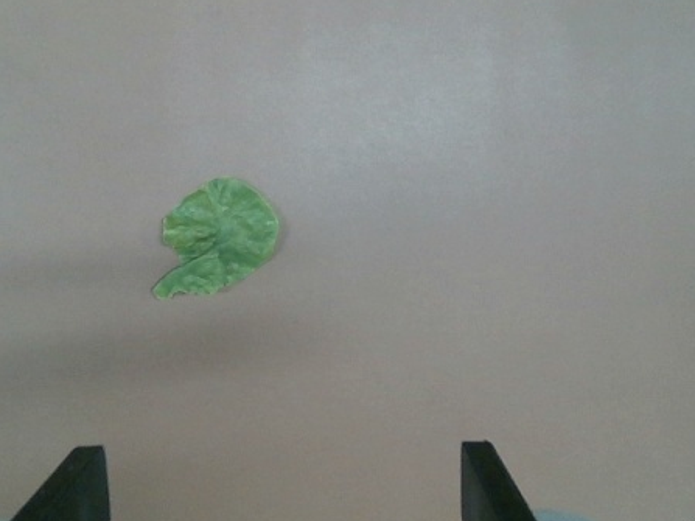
1. What is the Euclidean distance between point column 527, row 151 and point column 30, row 520? [cm] Answer in JSON.
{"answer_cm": 60}
2. Does point column 558, row 361 fall at a range of less than 200 centimeters from the camera? Answer in JSON.
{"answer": true}
3. Where along the depth axis is point column 527, row 151, counting from the camera? [cm] Answer in JSON.
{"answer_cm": 63}
4. From the camera, how far is point column 566, row 286? [cm] Answer in JSON.
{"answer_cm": 66}
5. Guess how far point column 331, row 150 is from the lens. [cm] Answer in JSON.
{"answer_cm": 61}
6. Who is nearer to the camera, point column 30, row 520 or point column 131, row 174? Answer in JSON.
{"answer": "point column 30, row 520"}
